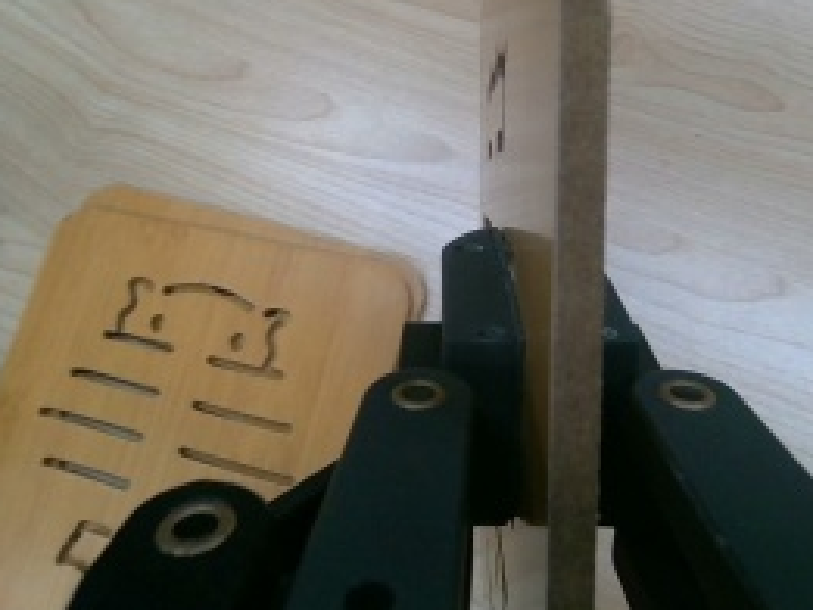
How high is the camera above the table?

about 215 mm

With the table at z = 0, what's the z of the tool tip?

about 106 mm

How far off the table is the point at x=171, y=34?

about 0 mm

